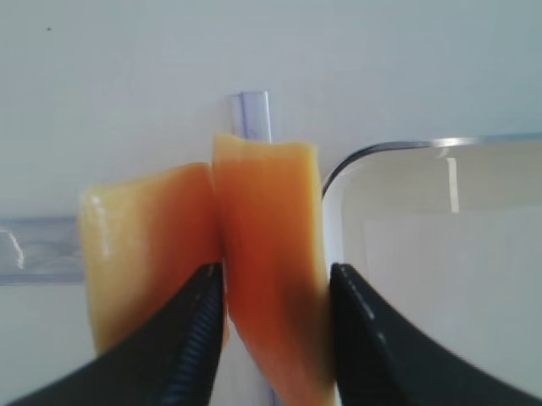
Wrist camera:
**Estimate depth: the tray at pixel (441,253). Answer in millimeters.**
Roughly 182 millimeters from the viewpoint.

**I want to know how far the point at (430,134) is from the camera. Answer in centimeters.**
Roughly 17.1 centimeters.

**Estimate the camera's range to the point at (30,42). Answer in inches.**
It's roughly 7.6 inches from the lens.

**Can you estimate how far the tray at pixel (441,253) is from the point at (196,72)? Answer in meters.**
Close to 0.133 meters.

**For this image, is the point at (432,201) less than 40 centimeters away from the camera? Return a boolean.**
True

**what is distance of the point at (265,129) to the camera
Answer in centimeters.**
It's about 18.2 centimeters away.

